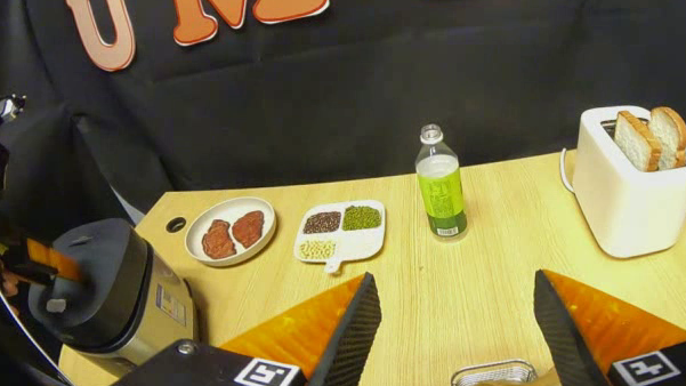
The toaster @ (636, 196) nearer to the lens than the bottle @ (441, 184)? Yes.
So how far away from us is point (506, 344) in this picture (centimetres)? 37.5
What's the distance from my viewpoint to the plate @ (231, 230) (centimetres)? 72.2
Estimate depth: the bench @ (470, 291). Give it in centimetres. 46.4
Camera-to-point (615, 233) range (centimetres)? 37.0
